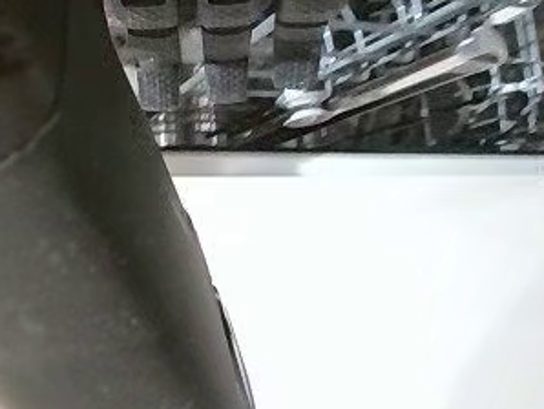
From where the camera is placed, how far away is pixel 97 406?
0.235 feet

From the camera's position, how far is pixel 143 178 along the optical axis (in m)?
0.064

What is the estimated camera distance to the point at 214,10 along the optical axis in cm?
14.4

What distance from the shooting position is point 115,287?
6.3 centimetres

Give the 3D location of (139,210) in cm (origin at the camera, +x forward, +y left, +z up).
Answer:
(6.4, 1.6, -0.1)

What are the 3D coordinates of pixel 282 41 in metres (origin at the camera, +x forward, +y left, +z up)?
(0.165, -0.003, 0.048)

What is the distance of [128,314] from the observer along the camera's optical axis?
6.6cm

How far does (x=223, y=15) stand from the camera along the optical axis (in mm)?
148

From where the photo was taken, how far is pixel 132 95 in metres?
0.064

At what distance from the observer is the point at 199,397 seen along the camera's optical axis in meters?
0.080

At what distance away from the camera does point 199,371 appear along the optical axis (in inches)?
3.08

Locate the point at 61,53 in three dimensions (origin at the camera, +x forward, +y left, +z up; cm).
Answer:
(5.2, 2.0, 1.5)
